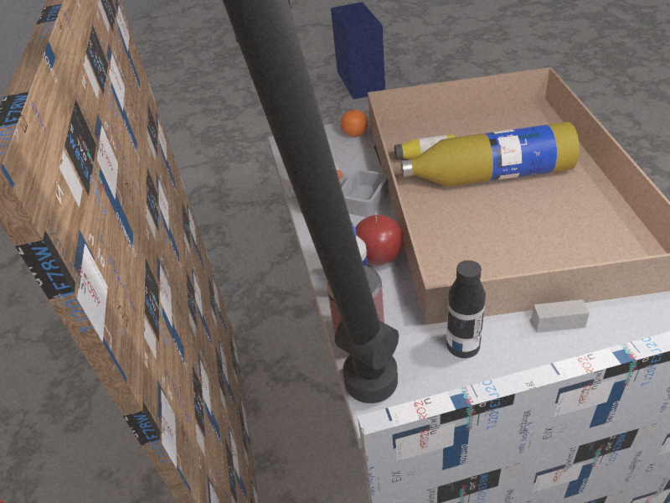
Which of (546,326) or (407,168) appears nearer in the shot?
(546,326)

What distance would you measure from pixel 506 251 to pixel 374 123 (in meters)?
0.409

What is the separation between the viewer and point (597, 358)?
54.0 centimetres

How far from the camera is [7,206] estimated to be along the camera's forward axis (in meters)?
0.399

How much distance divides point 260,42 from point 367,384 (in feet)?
1.561

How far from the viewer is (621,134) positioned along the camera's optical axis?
2.283 metres

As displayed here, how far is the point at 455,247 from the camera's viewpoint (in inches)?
37.63

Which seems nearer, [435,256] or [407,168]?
[435,256]

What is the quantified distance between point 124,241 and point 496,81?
907 millimetres

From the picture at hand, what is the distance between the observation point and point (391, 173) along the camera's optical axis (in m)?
1.009

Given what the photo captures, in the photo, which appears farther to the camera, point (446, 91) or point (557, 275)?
point (446, 91)

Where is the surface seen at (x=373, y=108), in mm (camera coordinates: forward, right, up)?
(1186, 79, 295)

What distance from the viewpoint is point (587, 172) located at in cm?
107.1

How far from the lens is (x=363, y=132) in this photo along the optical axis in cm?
123.3

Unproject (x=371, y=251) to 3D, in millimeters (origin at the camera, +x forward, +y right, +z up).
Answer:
(900, 57, 1)

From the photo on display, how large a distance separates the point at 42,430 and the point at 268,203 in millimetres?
1067

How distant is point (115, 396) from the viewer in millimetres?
551

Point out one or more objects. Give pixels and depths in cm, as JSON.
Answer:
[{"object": "bottle", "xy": [497, 155], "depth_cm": 102.0}, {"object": "block", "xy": [559, 315], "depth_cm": 79.3}, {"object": "tray", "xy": [364, 190], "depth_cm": 110.0}]
